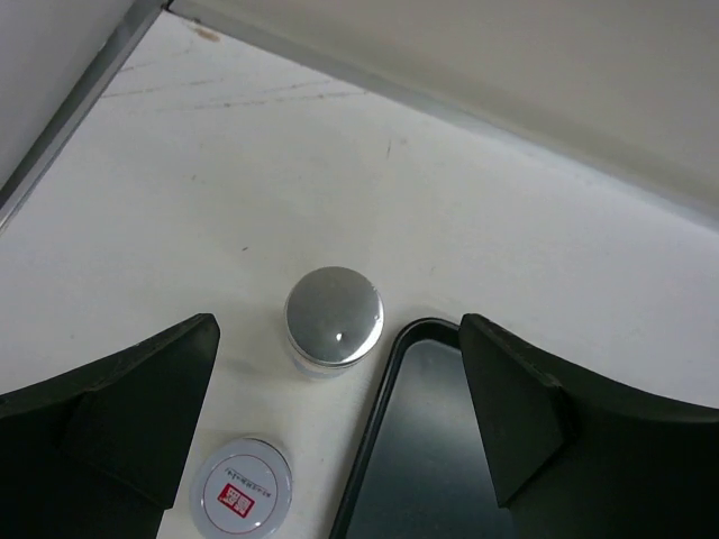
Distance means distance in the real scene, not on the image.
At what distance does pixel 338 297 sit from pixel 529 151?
1.151 ft

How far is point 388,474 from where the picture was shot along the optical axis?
0.368 m

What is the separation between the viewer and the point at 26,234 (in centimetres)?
39.0

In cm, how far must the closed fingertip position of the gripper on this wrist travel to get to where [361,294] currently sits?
10.4

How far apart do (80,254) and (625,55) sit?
1.674 ft

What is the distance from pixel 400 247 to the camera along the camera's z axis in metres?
0.432

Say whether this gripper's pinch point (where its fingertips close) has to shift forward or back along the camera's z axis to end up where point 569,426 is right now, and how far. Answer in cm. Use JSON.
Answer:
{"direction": "back", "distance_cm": 7.6}

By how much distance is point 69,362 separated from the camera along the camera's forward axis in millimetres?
363

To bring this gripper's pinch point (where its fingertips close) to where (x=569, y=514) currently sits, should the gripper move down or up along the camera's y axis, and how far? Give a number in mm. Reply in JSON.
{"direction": "down", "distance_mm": 26}

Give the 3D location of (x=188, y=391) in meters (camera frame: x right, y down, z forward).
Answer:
(-0.047, 0.033, 0.126)

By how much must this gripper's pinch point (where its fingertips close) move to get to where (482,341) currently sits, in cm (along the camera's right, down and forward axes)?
(4.2, 0.2, -2.7)

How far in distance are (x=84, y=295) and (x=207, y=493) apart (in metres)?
0.220

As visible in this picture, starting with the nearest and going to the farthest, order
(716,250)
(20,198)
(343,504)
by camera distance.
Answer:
(343,504), (20,198), (716,250)

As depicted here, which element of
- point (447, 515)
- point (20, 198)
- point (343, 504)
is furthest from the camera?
point (20, 198)

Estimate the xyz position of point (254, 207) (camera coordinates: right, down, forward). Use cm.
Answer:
(-9.4, -6.7, 42.6)

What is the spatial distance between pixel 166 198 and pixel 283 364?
19.5 cm

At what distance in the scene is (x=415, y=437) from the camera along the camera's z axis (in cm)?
38.0

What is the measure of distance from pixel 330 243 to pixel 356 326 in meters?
0.188

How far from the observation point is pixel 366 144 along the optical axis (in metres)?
0.463

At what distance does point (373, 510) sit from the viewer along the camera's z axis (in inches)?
14.10

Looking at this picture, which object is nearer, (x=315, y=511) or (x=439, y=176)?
(x=315, y=511)

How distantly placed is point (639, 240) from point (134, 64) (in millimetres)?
573

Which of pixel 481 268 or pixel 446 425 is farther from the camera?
pixel 481 268

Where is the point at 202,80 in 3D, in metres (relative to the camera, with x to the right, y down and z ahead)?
(-0.158, -0.208, 0.462)

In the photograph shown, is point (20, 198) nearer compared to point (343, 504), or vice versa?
point (343, 504)

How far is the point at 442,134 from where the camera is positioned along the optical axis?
0.479 meters

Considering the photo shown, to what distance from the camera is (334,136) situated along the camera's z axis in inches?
18.16
